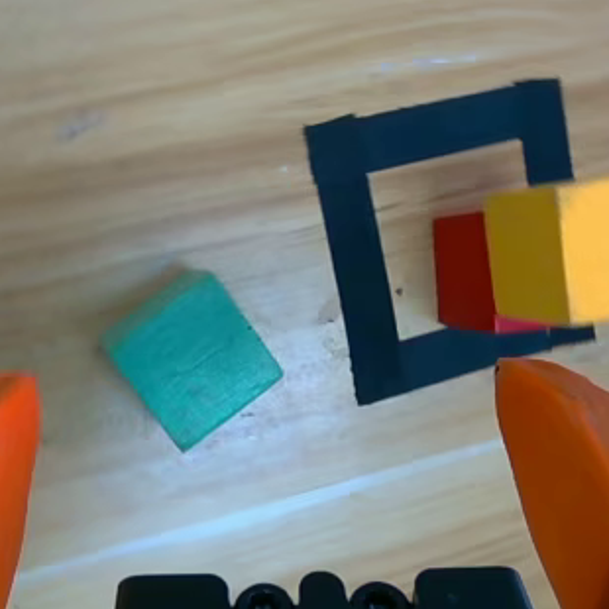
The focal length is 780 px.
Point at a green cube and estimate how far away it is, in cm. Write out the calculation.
Position in the image: (195, 360)
Edges: (138, 396), (245, 315)
Apparent span = √((245 − 138)² + (396 − 315)²) = 134 px
True span ≈ 4.0 cm
Distance = focal length × true span / apparent span = 780 × 4.0 / 134 = 23.3 cm
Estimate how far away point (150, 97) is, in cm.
26.1
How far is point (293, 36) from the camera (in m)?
0.27
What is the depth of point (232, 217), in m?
0.27
